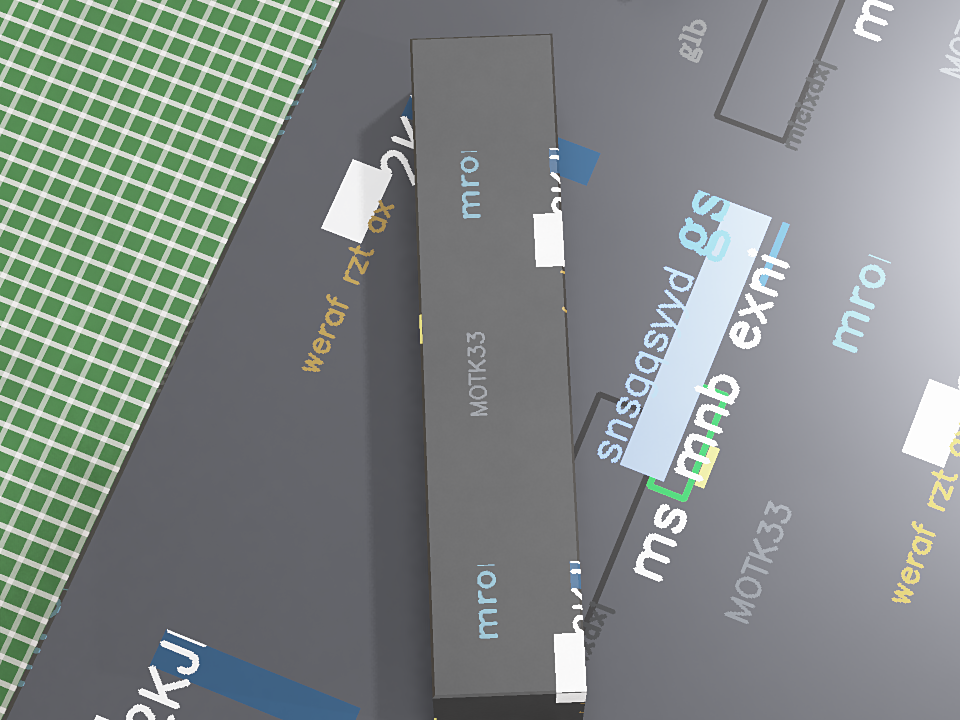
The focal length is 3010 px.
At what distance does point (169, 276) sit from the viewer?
5.929 feet

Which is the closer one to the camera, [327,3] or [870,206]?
[870,206]

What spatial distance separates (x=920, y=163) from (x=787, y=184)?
45mm

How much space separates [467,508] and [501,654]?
0.153ft

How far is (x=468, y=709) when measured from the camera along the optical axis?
912 millimetres

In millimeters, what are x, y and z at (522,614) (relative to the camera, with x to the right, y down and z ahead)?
(13, 76, 904)

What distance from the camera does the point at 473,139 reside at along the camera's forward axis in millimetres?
955

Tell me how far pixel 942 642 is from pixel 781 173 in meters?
0.17

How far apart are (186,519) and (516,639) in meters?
0.12

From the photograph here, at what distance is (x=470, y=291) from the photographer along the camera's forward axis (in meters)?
0.94

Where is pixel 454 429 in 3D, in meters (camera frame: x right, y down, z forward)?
(-0.008, 0.021, 0.923)

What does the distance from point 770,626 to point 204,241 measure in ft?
3.02

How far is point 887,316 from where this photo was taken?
97.8 centimetres

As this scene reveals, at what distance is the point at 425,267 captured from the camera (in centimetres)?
94.0

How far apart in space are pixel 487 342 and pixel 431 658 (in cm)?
10.1

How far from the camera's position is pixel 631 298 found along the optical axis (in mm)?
981

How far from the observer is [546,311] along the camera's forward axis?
3.069 ft

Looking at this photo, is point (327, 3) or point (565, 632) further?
point (327, 3)

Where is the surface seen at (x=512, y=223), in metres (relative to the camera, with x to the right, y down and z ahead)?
(0.010, -0.043, 0.945)

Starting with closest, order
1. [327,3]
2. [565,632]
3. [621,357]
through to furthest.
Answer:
[565,632] → [621,357] → [327,3]

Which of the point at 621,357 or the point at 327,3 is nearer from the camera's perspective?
the point at 621,357

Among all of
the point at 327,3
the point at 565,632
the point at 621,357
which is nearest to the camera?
the point at 565,632

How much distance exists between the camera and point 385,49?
1.01 metres
